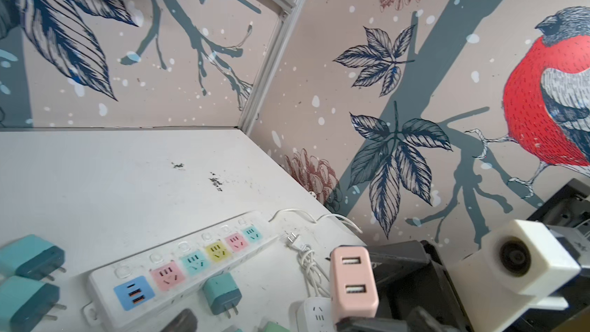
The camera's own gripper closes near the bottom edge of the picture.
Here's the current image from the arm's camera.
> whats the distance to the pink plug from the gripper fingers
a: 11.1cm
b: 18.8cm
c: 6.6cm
c
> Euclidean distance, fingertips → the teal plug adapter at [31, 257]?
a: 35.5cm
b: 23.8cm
a
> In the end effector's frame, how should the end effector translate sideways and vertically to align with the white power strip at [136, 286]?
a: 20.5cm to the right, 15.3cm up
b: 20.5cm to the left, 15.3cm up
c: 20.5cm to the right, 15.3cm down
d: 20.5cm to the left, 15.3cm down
d
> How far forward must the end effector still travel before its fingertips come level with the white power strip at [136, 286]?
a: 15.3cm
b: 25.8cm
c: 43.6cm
a
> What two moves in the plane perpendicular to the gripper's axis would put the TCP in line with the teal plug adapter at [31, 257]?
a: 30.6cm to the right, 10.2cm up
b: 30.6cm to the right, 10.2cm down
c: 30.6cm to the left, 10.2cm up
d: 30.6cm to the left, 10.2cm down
d
